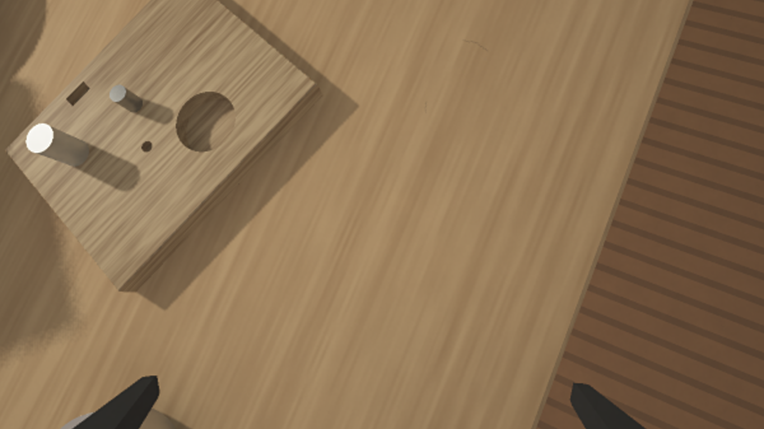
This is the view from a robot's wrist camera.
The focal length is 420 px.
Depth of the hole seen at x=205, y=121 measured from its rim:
8 millimeters
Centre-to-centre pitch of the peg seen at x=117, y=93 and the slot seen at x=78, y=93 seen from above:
30 millimeters
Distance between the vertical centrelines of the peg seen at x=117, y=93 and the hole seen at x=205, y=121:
35 millimeters
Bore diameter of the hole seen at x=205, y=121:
27 millimeters
